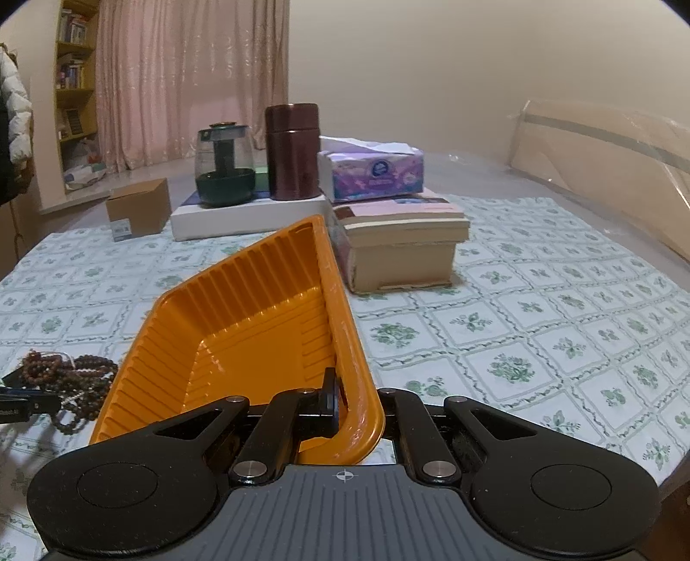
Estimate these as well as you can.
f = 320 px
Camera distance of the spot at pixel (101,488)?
About 4.0 cm.
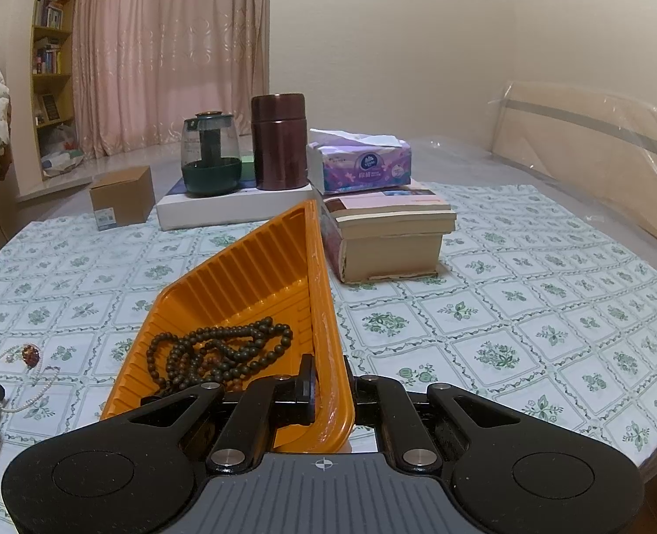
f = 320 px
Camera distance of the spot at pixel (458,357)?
About 31.1 cm.
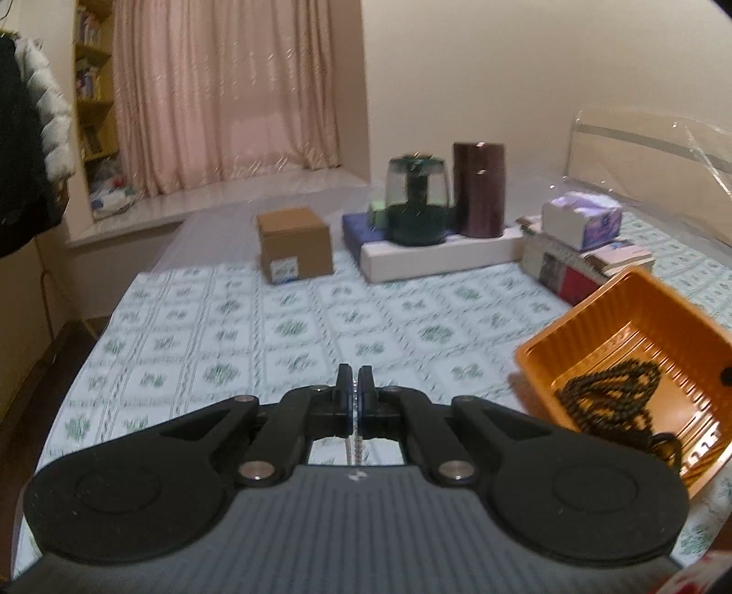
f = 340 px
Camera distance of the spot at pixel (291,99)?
About 180.6 cm.
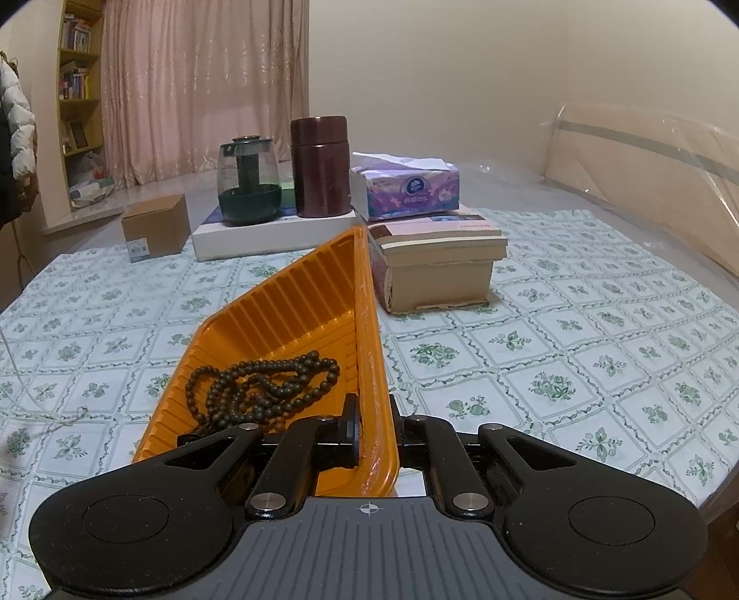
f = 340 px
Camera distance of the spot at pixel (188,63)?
About 146.1 cm.
